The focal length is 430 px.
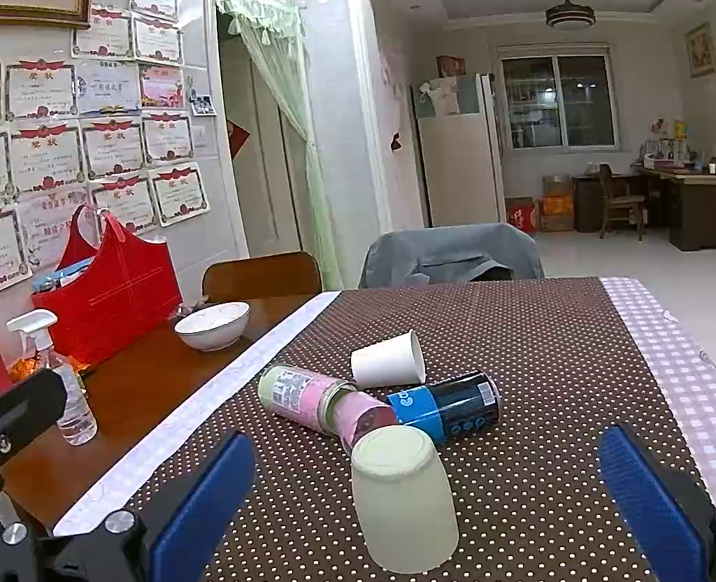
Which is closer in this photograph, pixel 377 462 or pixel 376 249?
pixel 377 462

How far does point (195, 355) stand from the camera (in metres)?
0.824

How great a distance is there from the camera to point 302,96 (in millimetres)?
2388

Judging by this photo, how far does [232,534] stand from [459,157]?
3892 millimetres

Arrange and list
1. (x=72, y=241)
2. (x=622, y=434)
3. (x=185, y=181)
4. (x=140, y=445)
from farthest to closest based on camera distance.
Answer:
1. (x=185, y=181)
2. (x=72, y=241)
3. (x=140, y=445)
4. (x=622, y=434)

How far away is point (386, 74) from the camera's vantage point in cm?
286.3

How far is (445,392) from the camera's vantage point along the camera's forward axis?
421 mm

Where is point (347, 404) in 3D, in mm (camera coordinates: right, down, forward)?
(-13, 120, 449)

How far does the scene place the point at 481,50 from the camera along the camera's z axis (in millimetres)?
4327

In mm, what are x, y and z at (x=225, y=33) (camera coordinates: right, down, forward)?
(-750, -1348, 1924)

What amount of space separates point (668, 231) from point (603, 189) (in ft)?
2.850

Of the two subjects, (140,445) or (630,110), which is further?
(630,110)

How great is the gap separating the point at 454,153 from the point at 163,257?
10.660 ft

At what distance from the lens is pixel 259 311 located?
1.030 m

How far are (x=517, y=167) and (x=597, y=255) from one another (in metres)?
1.803

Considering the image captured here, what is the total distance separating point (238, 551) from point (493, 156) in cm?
390.4

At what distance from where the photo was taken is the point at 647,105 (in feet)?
12.694

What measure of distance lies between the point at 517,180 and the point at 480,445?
491.9 centimetres

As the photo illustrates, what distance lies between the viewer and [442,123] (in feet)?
12.285

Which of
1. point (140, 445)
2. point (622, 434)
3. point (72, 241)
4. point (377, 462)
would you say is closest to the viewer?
point (622, 434)

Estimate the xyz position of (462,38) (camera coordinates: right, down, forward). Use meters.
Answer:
(1.097, -2.960, 4.314)

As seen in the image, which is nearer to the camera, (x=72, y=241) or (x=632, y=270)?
(x=72, y=241)

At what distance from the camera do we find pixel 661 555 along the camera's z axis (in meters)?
0.060
